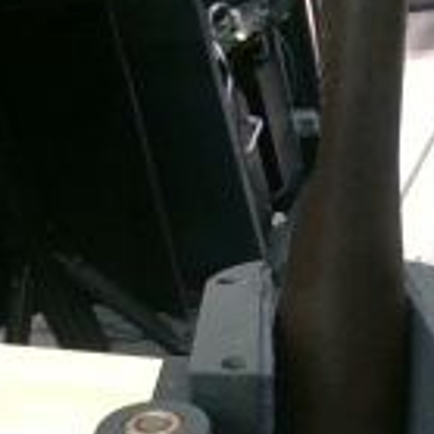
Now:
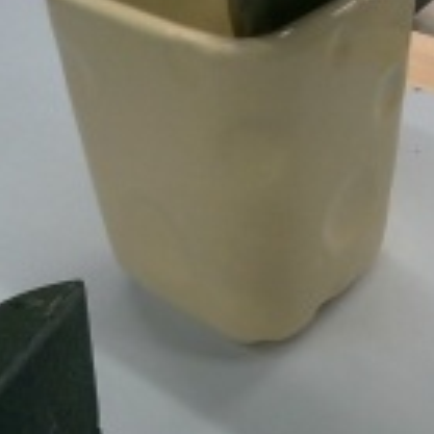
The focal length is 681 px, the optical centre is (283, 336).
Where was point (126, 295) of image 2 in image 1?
out of view
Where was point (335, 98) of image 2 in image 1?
out of view
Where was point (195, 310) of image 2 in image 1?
out of view
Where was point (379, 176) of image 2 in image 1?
out of view
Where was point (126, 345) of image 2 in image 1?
out of view
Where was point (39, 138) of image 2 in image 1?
out of view
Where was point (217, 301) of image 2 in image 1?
out of view
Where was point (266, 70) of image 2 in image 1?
out of view
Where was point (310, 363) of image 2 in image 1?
out of view
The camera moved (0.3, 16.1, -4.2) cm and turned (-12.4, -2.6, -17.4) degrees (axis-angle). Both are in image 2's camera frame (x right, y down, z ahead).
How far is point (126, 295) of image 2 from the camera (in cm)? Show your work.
Same point in image 1: out of view, so can't triangulate
Depth by eye ~ 25.7 cm
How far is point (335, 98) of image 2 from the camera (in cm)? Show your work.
Same point in image 1: out of view, so can't triangulate
Depth by eye ~ 17.8 cm
